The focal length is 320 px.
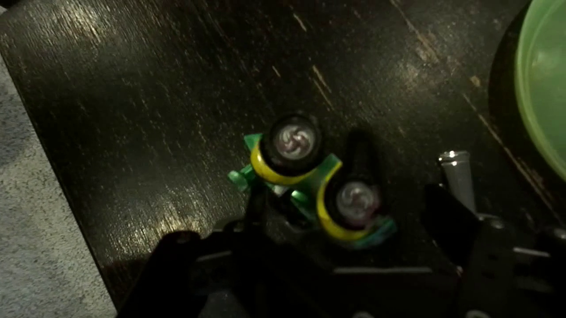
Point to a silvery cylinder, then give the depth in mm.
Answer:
(460, 176), 195 mm

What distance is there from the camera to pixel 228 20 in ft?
0.76

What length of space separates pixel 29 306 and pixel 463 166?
0.82 meters

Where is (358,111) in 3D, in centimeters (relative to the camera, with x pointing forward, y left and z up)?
(21.0, -4.7, 3.2)

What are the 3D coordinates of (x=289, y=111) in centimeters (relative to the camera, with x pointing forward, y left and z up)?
(21.6, -0.3, 3.3)

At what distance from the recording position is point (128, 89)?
0.768 ft

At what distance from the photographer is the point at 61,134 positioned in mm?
237

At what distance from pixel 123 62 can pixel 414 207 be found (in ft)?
0.74

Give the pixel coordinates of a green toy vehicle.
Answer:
[318, 176]

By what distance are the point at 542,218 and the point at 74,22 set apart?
34.4 centimetres

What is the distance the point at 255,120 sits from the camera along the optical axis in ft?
0.72

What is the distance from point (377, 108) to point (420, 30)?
5.9 cm

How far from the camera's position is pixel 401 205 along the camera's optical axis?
0.20 metres

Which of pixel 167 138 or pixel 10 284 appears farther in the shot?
pixel 10 284

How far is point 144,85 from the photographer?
233 millimetres

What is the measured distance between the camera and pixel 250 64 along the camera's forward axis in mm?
224

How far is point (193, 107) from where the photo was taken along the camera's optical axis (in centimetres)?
22.5

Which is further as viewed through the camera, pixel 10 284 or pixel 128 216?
pixel 10 284
